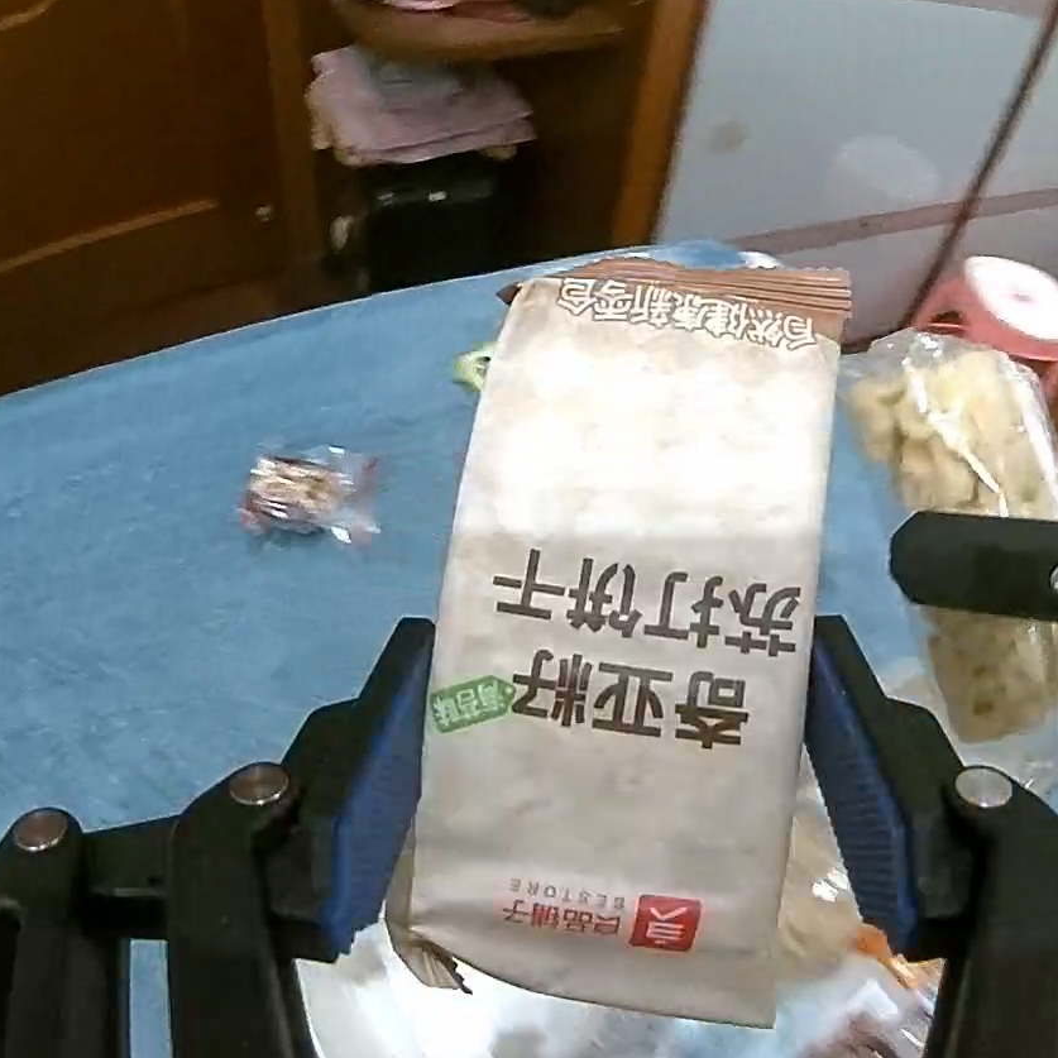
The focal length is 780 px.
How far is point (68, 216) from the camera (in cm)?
116.1
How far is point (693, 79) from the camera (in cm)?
86.7
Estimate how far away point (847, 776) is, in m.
0.090
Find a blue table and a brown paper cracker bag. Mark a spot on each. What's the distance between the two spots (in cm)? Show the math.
Blue table: at (110, 595), depth ~ 37.5 cm
Brown paper cracker bag: at (641, 595), depth ~ 10.8 cm
Offset across the image ~ 29.9 cm
Depth offset = 37.5 - 10.8 = 26.7 cm
Total distance = sqrt(offset across the image**2 + depth offset**2) = sqrt(29.9**2 + 26.7**2) = 40.1 cm
